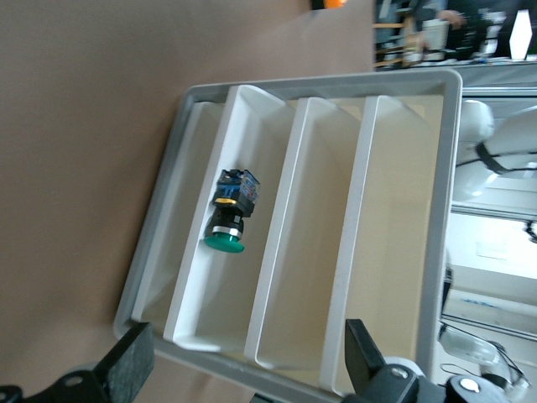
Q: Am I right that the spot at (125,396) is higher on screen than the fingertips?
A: No
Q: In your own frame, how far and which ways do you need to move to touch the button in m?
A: Left 0.029 meters, up 0.042 meters and forward 0.154 meters
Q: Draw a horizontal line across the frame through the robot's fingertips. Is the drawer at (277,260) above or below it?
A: Above
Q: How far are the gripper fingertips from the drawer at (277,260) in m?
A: 0.132 meters
